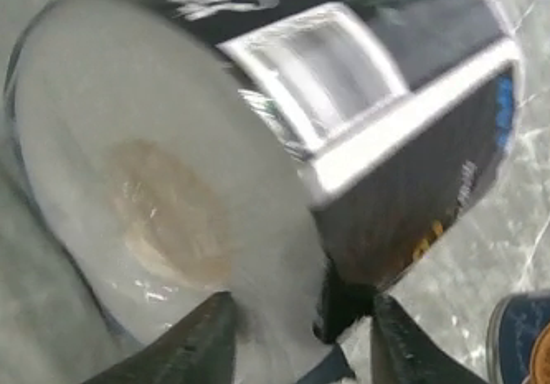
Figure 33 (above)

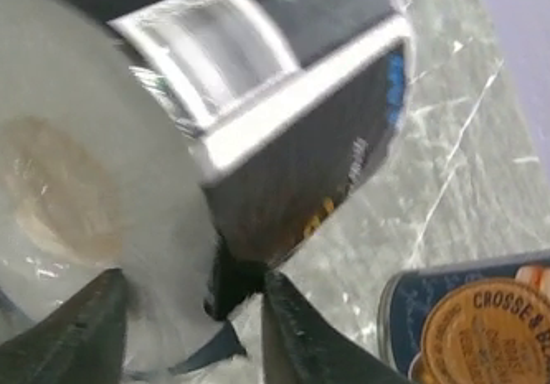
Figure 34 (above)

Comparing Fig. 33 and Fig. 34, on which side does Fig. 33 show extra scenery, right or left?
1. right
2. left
2.
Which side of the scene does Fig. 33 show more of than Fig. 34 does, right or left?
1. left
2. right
1.
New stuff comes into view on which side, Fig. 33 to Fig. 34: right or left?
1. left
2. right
2.
